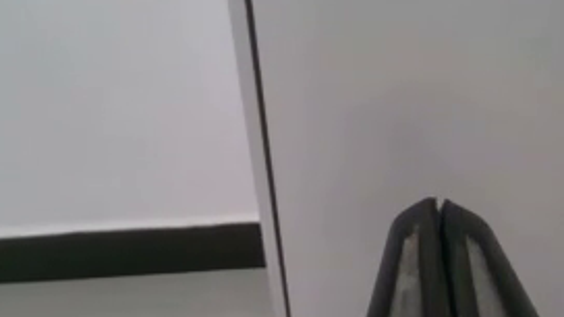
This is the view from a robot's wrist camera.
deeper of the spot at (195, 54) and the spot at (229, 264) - The spot at (229, 264)
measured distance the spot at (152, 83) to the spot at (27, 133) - 13.8 cm
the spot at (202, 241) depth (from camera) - 78.8 cm
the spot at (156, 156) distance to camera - 73.2 cm
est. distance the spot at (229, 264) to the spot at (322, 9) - 50.0 cm
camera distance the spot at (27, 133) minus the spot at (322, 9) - 36.5 cm
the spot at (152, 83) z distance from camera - 68.4 cm
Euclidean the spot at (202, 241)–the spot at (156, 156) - 11.6 cm
